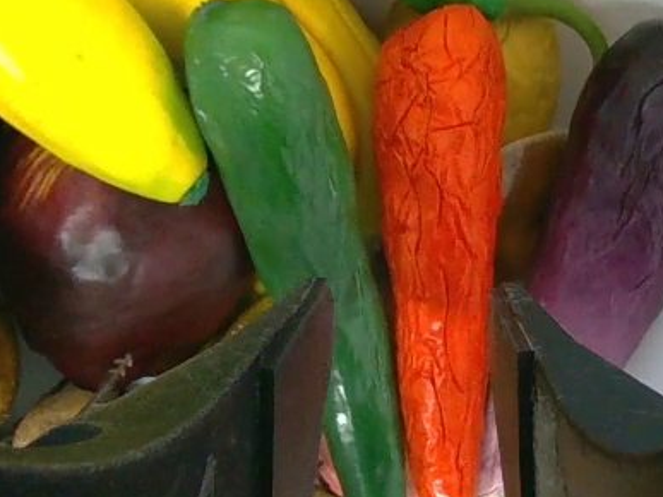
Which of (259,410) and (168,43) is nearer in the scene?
(259,410)

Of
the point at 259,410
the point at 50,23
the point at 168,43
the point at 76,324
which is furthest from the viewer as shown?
the point at 76,324

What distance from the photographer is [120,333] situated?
0.628ft

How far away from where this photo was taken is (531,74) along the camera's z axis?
0.702 ft

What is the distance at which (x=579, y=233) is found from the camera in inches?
7.89

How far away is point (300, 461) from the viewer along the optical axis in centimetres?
12.0

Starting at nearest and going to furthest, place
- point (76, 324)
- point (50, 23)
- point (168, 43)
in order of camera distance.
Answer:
point (50, 23)
point (168, 43)
point (76, 324)

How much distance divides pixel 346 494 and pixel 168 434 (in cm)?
13.3

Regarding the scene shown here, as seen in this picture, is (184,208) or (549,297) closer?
(184,208)

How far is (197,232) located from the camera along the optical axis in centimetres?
18.8

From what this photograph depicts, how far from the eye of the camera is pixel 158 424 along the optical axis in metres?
0.082

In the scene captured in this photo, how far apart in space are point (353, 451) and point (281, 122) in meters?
0.086

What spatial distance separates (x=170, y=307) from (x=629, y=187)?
0.408 feet

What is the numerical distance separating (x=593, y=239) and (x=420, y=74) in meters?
0.067

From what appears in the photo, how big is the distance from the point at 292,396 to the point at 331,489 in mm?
100

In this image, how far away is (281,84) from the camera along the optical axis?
0.162m

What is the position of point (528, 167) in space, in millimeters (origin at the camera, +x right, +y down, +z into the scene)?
(59, -24, 215)

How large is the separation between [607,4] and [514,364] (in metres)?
0.150

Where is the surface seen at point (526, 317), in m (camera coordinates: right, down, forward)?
(0.030, 0.011, 0.113)

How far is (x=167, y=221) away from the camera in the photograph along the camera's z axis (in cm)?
18.5

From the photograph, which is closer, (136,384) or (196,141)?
(196,141)

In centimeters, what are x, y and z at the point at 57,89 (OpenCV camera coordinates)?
(-5.3, -3.1, 15.2)

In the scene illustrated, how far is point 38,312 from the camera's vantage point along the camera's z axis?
0.630 feet
